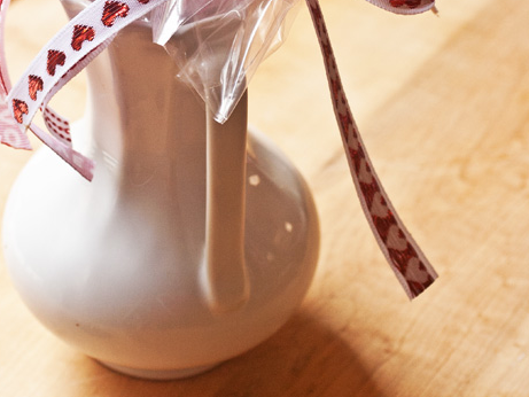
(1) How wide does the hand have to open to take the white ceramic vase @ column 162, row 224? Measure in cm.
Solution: 9.8 cm
